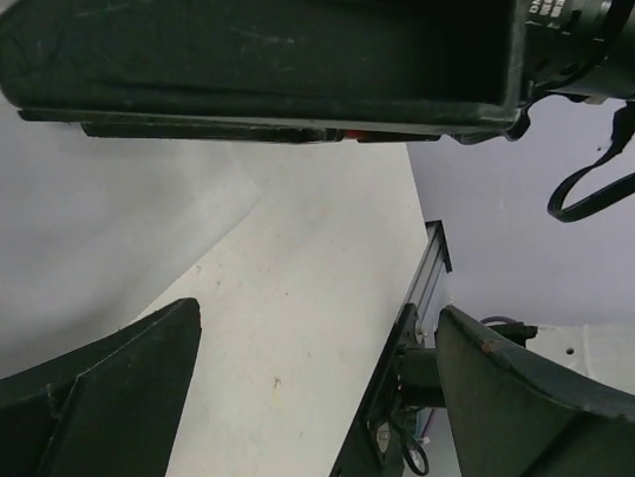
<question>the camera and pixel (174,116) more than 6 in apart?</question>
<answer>Nope.</answer>
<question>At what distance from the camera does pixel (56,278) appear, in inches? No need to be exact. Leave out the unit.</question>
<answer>7</answer>
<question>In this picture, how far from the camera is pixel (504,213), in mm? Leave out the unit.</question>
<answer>693</answer>
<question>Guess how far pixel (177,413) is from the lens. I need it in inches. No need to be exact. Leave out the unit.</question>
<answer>5</answer>
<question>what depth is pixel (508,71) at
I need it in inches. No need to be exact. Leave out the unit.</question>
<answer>3</answer>
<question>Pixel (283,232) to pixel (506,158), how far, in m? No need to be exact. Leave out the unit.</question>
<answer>0.45</answer>
